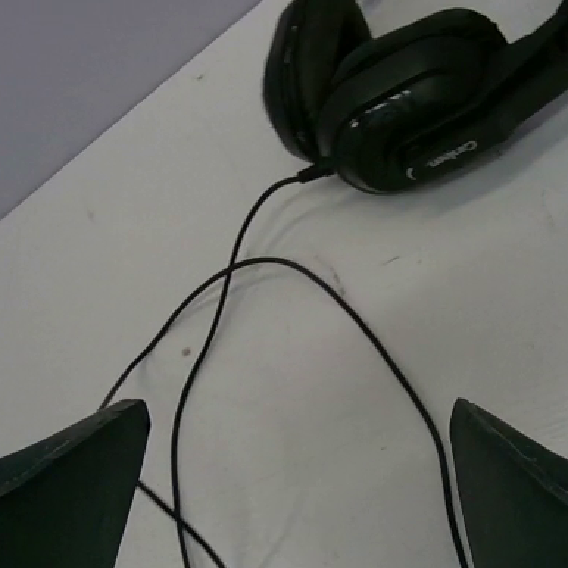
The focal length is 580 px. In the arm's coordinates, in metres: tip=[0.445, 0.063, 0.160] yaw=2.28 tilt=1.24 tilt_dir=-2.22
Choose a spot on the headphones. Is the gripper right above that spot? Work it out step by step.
Headphones: pixel (396, 109)
Where the gripper would land: (466, 465)
Offset right in the picture ~ -0.001 m
Offset up in the picture ~ 0.150 m
Picture right, in the arm's axes = (cos(yaw), sin(yaw)) = (cos(2.28), sin(2.28)) = (-0.651, 0.759)
Picture up, in the arm's axes = (-sin(yaw), cos(yaw)) = (-0.759, -0.651)
Move = offset right * picture right + offset up * picture up = -0.001 * (-0.651, 0.759) + 0.150 * (-0.759, -0.651) = (-0.113, -0.098) m
New position = tip + move = (0.445, 0.063) + (-0.113, -0.098) = (0.332, -0.035) m
Distance to move = sqrt((-0.113)**2 + (-0.098)**2) = 0.150 m
Lined up (within 0.02 m)? 0.150 >= 0.02, so no
